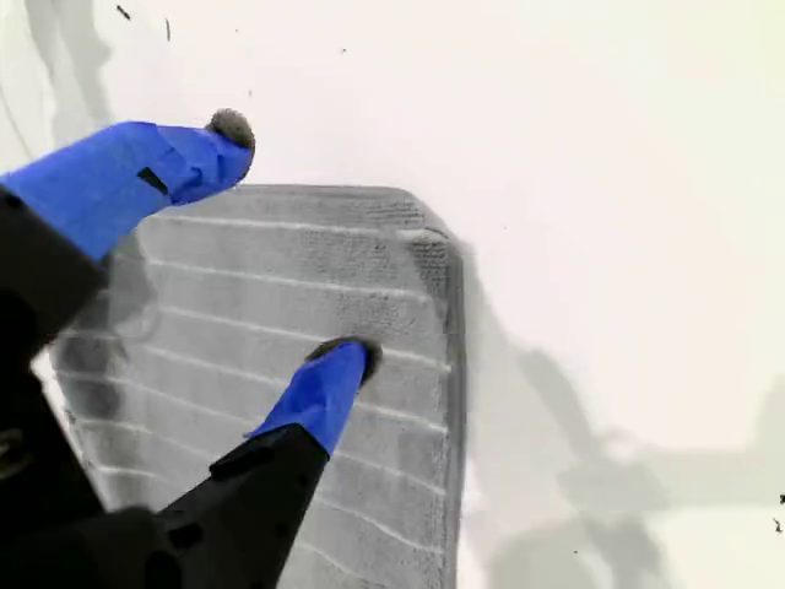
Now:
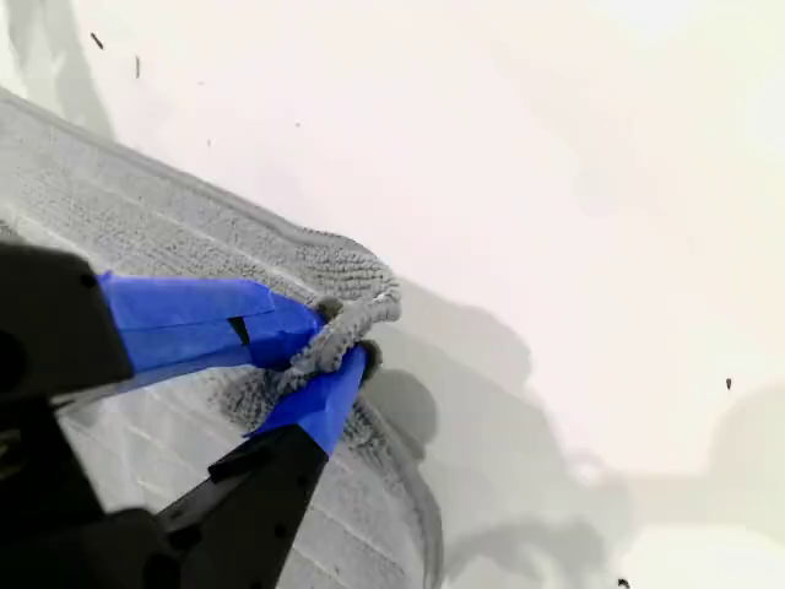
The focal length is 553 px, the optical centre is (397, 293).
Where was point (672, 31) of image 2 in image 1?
out of view
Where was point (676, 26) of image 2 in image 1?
out of view
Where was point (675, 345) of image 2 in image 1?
out of view
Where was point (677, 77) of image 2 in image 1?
out of view
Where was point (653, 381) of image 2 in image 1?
out of view
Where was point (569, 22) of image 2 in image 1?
out of view
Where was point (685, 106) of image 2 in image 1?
out of view
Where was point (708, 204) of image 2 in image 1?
out of view
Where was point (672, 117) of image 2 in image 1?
out of view
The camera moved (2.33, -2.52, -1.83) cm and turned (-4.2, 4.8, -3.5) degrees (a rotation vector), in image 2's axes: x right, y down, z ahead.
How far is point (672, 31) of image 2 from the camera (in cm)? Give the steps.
Same point in image 1: out of view, so can't triangulate
Depth by eye ≈ 14.9 cm
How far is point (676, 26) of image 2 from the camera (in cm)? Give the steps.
Same point in image 1: out of view, so can't triangulate
Depth by eye ≈ 14.9 cm
